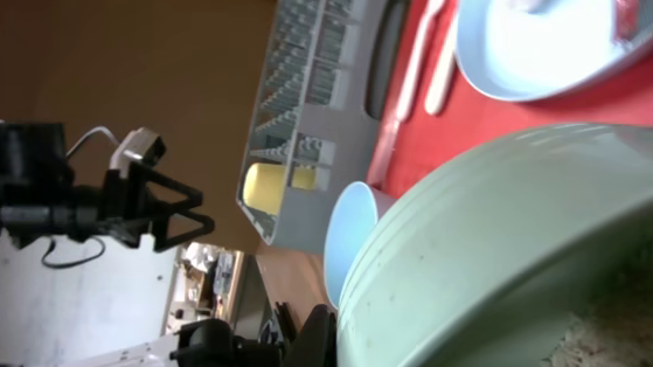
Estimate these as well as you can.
<question>Looking down the gripper's axis, how far ahead of the tips is the plate @ (540, 54)?</question>
<answer>17.5 centimetres</answer>
<question>Camera view: the plate @ (540, 54) left or right of the gripper?</question>
<answer>right</answer>
<question>From the camera's perspective on the wrist, up or down to point at the plate @ (540, 54)?</question>
<answer>up</answer>
<question>How far should the hand move laterally to line up with the yellow cup?</question>
<answer>left: 9.5 centimetres</answer>
<question>If we only count the gripper's forward direction, how far is the yellow cup from the fingertips?</question>
<answer>34.9 centimetres</answer>
